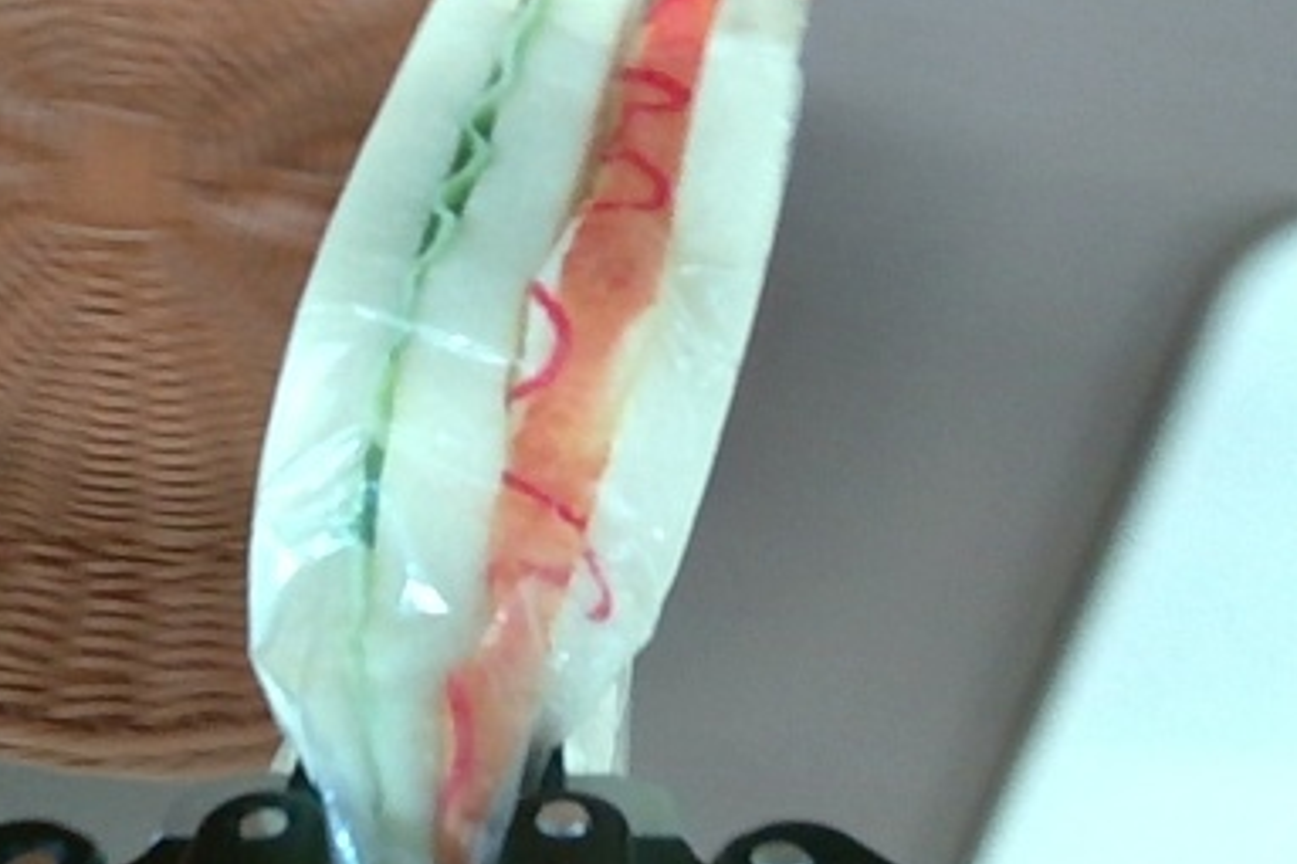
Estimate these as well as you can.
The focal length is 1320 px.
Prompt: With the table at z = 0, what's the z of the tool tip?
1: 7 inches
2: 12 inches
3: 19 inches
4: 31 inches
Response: 1

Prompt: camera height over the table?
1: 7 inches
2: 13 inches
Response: 2

